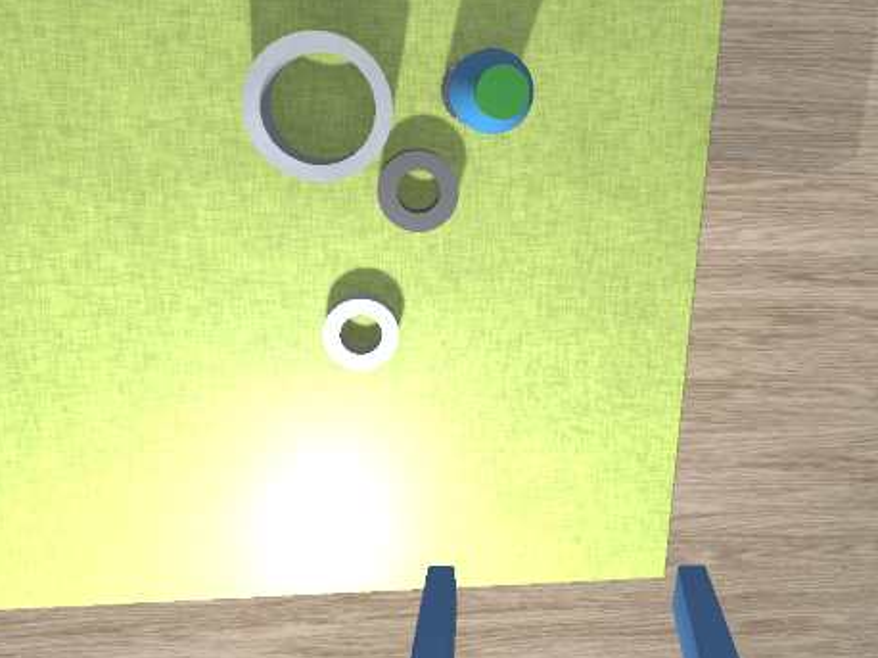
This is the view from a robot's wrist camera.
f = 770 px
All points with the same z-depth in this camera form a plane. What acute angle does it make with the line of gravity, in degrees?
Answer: 72
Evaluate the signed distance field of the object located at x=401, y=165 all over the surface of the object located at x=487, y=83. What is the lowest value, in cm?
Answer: 2.9
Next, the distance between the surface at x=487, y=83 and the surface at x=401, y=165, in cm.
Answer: 15.0
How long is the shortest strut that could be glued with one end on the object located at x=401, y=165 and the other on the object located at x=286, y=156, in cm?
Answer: 1.0
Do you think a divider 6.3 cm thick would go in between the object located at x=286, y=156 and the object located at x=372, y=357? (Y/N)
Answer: Y
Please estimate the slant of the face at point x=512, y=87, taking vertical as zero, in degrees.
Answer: 90
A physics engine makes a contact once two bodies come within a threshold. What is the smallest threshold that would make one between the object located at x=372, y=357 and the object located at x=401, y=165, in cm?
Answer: 5.9
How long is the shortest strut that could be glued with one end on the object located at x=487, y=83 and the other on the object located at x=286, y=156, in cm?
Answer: 3.6
